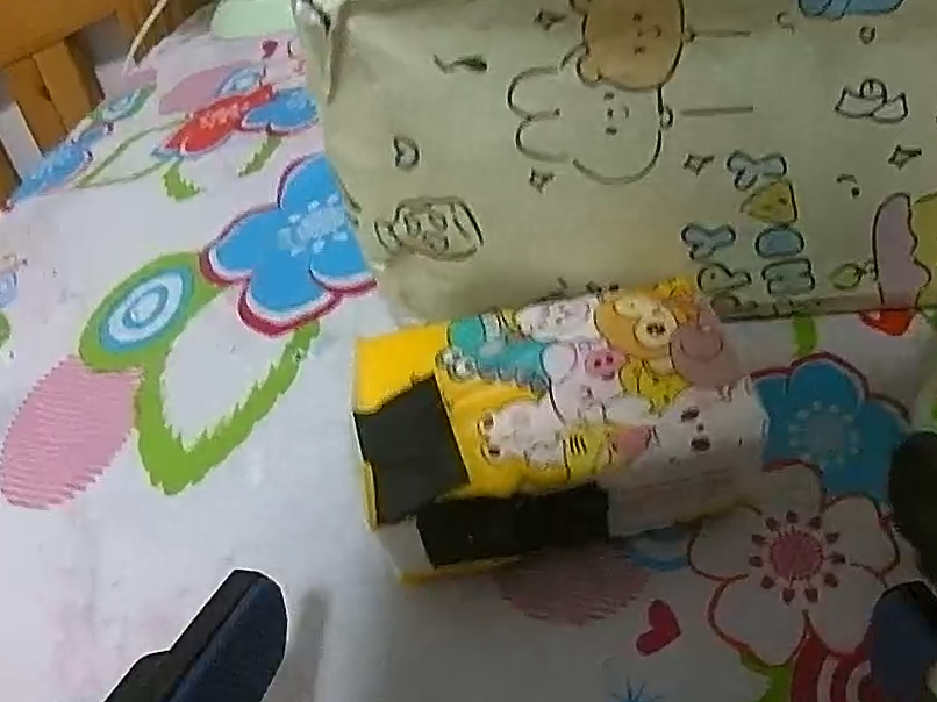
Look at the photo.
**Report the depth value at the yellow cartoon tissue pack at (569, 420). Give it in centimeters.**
It's 12.7 centimeters away.

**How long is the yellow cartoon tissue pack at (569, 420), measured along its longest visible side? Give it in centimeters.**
7.1 centimeters end to end.

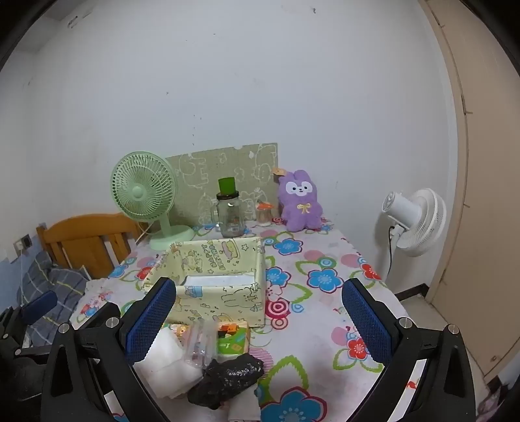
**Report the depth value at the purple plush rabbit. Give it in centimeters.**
It's 61.9 centimeters away.

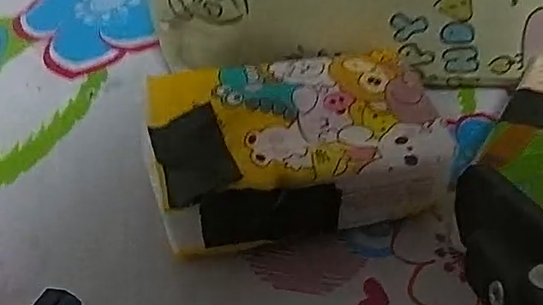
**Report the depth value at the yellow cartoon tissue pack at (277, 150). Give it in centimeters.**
It's 12.5 centimeters away.

